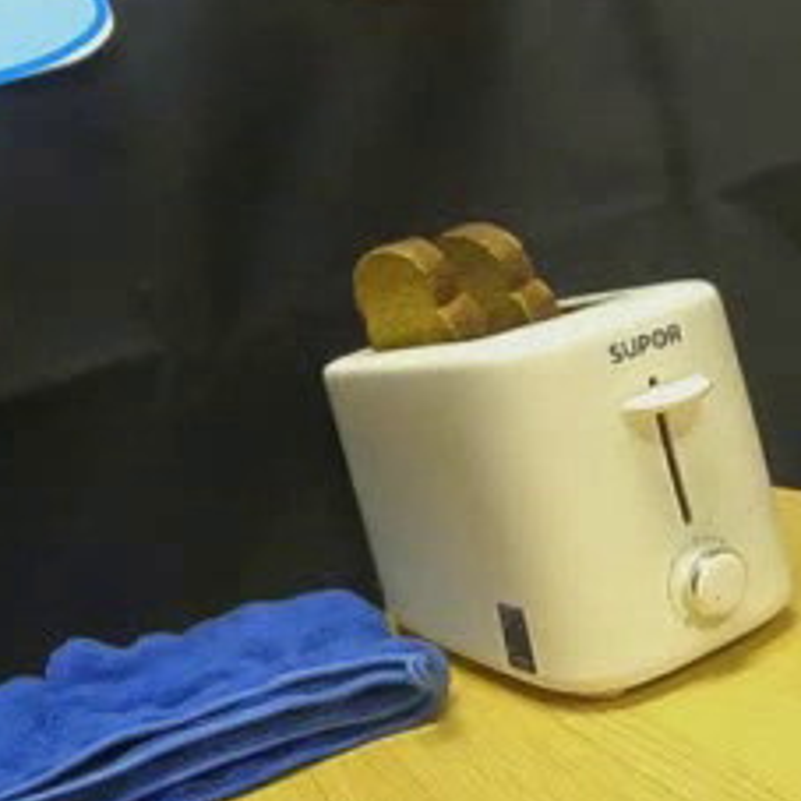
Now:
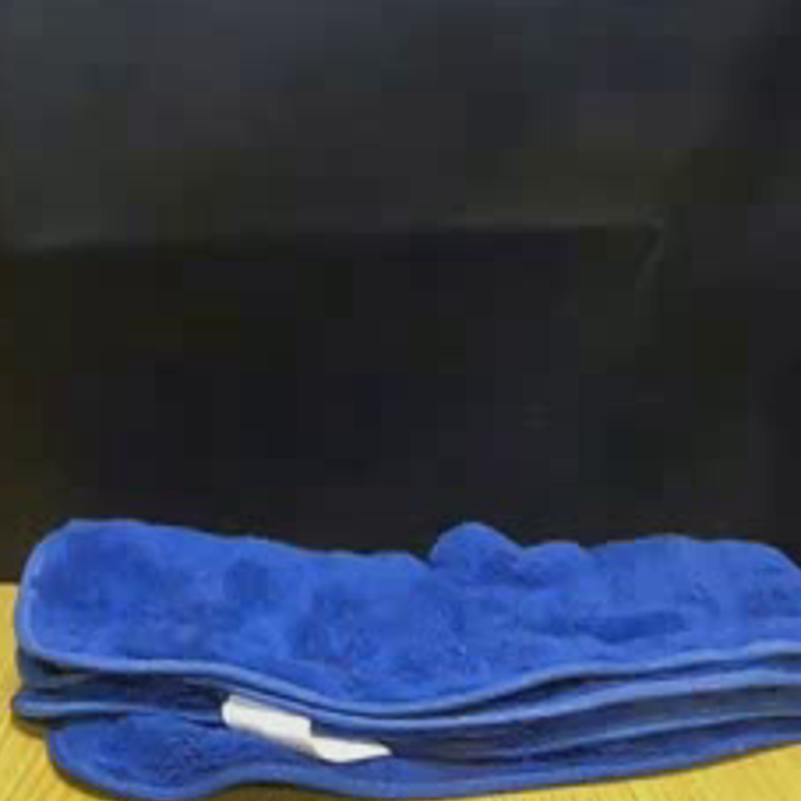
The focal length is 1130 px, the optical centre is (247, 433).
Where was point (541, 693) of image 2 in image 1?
[101, 759]
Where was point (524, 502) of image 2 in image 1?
[115, 610]
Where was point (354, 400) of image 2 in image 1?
out of view
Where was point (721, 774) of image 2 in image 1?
[277, 790]
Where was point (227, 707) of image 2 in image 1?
out of view
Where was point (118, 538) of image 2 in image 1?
out of view
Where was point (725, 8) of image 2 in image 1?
[171, 141]
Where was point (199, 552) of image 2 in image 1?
out of view
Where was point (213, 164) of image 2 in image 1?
out of view
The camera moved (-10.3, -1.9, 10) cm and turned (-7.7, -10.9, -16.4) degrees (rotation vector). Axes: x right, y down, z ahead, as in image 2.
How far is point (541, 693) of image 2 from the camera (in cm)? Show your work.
Match in image 1: (101, 759)
Lens distortion: too large to triangulate
Estimated depth ≈ 36.9 cm
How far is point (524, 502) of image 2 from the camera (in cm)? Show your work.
Match in image 1: (115, 610)
Lens distortion: too large to triangulate
Estimated depth ≈ 54.5 cm
